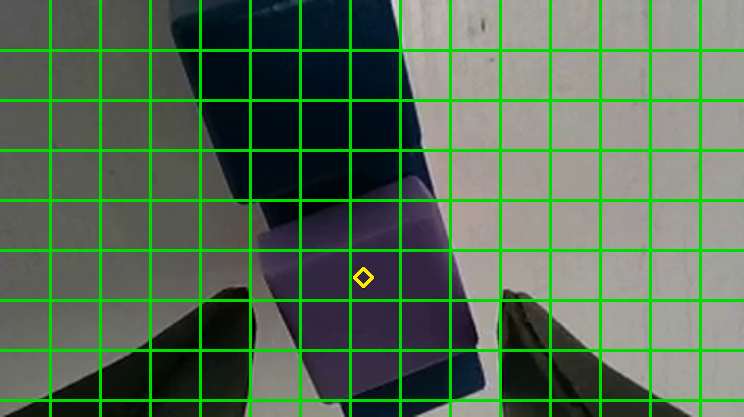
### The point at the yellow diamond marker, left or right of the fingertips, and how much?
0.1 cm to the left

